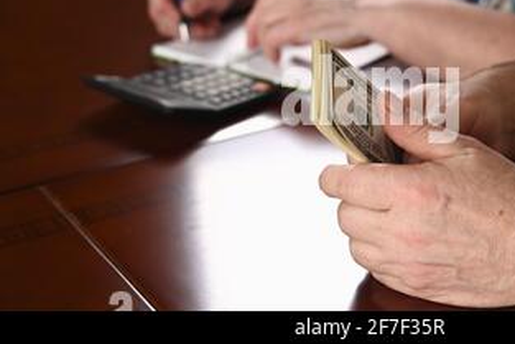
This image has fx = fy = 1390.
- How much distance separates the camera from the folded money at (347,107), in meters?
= 1.062
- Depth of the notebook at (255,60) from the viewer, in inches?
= 56.9
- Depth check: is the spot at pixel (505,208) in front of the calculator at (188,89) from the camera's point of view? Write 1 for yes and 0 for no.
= 1
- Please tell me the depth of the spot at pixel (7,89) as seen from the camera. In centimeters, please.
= 138.3
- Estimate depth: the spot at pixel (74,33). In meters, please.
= 1.527
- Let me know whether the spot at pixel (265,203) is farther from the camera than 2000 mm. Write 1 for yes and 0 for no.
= 0
